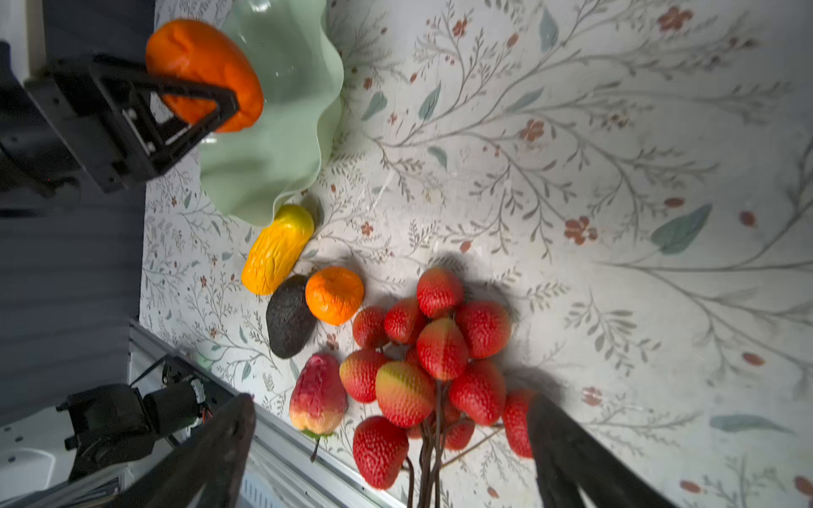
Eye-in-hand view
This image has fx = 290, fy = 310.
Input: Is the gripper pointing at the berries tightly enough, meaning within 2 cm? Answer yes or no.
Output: No.
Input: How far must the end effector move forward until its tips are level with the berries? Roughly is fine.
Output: 8 cm.
